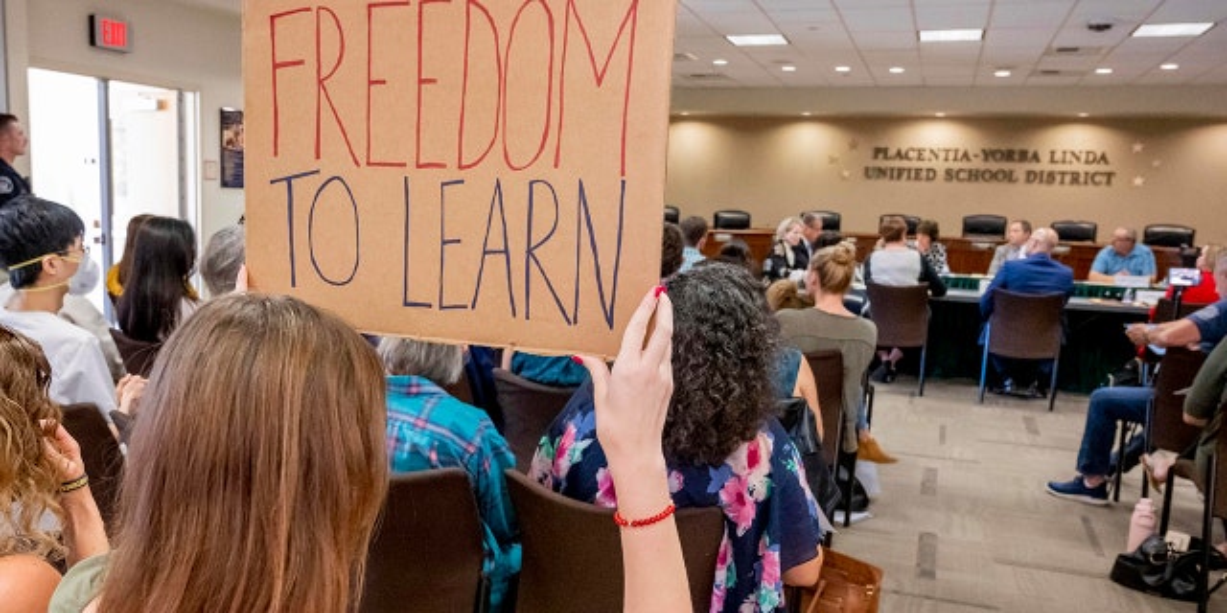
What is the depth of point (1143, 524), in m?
3.133
